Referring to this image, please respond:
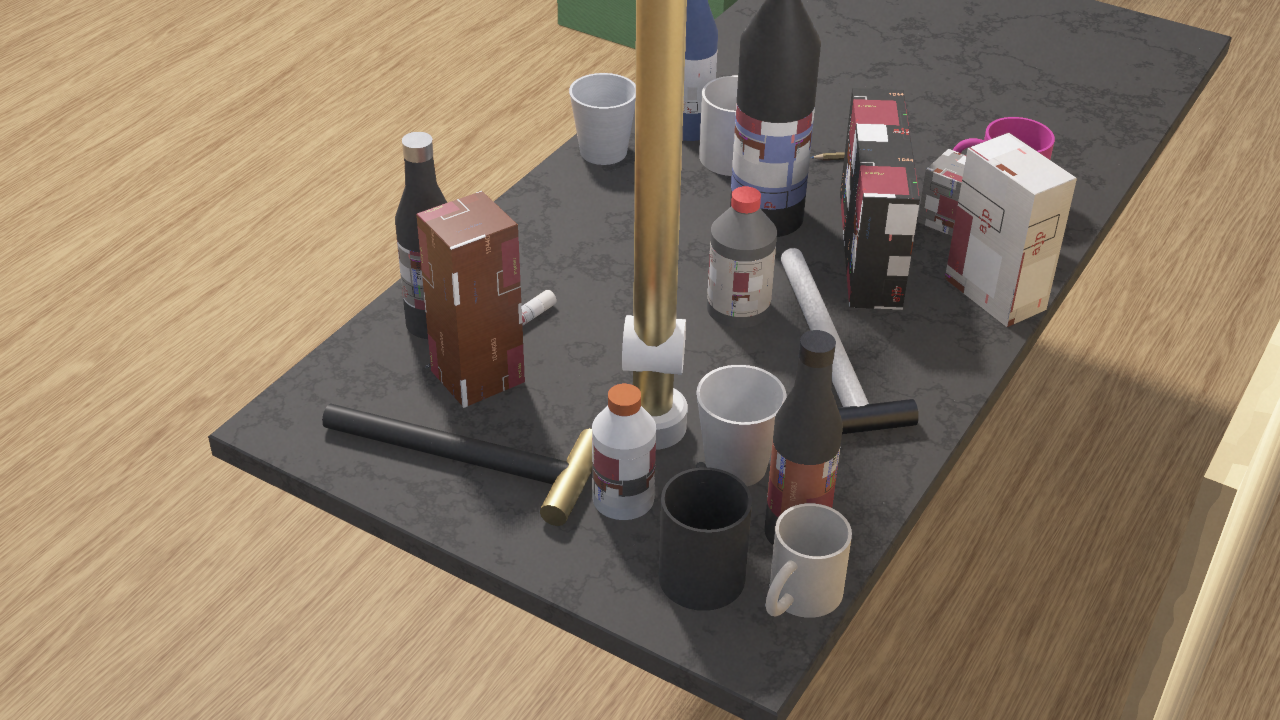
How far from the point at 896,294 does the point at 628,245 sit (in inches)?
12.41

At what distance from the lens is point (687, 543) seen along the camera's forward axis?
1344 mm

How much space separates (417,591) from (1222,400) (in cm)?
137.8

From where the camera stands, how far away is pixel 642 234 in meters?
1.391

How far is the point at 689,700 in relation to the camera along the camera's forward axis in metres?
2.152

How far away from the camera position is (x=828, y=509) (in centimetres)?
138.6

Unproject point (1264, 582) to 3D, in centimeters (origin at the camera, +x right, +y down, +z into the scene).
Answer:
(92.8, 33.1, 233.1)

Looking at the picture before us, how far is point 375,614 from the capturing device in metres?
2.260

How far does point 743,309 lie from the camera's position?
1.683 meters

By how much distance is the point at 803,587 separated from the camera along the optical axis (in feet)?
4.481

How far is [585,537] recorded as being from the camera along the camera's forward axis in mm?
1460

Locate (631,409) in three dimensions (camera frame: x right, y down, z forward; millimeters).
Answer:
(-8, 44, 1408)

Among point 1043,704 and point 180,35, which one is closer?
point 1043,704

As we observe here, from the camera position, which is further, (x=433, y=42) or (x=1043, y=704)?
(x=433, y=42)

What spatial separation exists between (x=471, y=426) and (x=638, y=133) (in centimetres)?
39.7

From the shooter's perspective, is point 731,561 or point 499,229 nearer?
point 731,561

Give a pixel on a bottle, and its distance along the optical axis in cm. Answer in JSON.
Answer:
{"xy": [806, 434], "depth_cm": 135.5}

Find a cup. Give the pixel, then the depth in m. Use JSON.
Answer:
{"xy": [739, 404], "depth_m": 1.528}

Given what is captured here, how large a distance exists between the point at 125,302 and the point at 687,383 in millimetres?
1526
